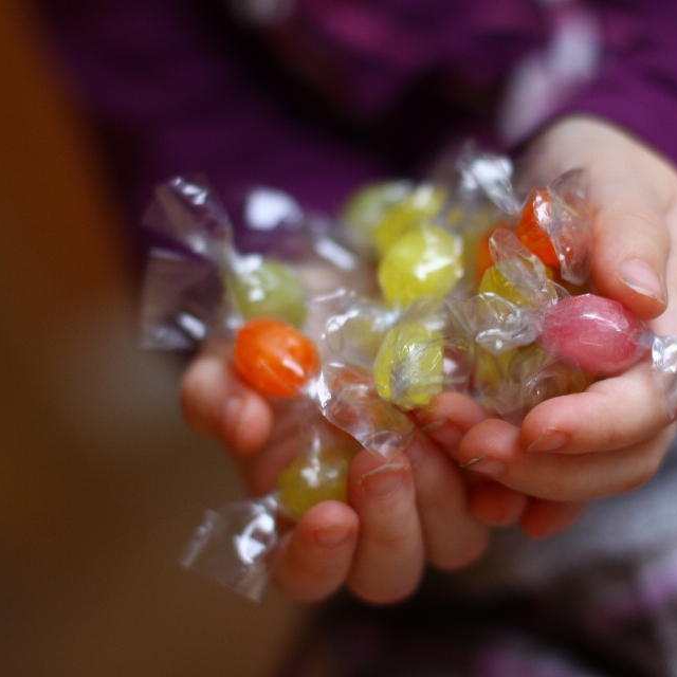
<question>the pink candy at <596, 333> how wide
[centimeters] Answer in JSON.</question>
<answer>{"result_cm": 1.4}</answer>
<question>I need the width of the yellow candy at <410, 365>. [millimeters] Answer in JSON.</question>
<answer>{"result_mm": 17}</answer>
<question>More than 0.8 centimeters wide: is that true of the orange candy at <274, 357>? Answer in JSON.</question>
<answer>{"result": true}</answer>
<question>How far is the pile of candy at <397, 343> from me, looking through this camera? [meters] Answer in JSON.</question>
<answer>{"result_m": 0.190}</answer>
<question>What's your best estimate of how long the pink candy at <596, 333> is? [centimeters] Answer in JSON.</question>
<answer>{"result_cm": 2.0}</answer>
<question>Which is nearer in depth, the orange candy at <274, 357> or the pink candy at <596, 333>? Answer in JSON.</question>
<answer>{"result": "pink candy"}</answer>
